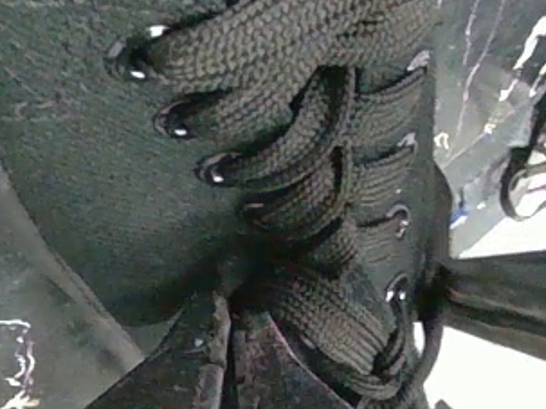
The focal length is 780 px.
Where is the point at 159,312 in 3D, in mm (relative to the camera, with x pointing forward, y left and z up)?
(146, 21, -20)

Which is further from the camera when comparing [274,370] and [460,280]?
[460,280]

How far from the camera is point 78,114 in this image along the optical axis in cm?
9.6

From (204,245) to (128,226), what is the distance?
1.6 centimetres

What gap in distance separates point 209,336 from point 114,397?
0.026 metres

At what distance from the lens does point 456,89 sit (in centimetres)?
29.6

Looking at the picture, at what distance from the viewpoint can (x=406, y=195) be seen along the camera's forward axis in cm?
14.4

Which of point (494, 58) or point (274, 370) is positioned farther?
point (494, 58)

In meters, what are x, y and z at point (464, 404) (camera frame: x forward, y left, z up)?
(0.867, -0.210, -0.221)

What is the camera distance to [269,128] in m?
0.111

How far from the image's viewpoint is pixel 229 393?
0.347 feet

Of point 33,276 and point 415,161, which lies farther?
point 33,276

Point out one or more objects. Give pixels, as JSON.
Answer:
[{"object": "bunched laces", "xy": [309, 112]}]

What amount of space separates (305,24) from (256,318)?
49mm

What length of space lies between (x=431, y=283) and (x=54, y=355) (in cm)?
9.5

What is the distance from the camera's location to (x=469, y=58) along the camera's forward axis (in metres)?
0.285

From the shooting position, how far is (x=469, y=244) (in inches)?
18.19

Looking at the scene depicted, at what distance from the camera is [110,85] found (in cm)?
9.4
